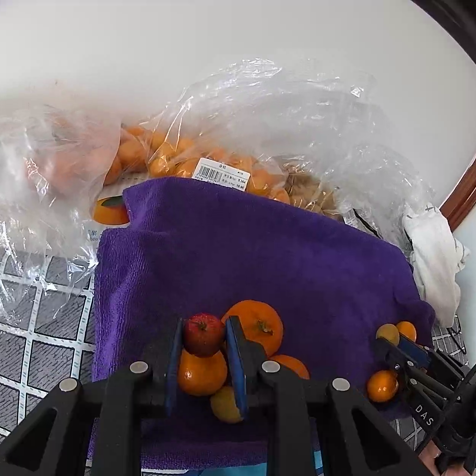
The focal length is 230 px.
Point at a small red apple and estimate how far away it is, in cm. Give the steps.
Pixel: (203, 333)
Opposite edges: (200, 357), (206, 313)
Size in the image = sqrt((206 - 200)^2 + (357 - 313)^2) = 44 px
Physical size: about 2.2 cm
Distance from the camera = focal length * physical size / size in the image = 230 * 2.2 / 44 = 11.5 cm
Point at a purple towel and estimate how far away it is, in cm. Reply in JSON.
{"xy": [245, 258], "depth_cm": 20.7}
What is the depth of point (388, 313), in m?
0.214
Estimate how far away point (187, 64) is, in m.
0.212
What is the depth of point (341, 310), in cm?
20.1
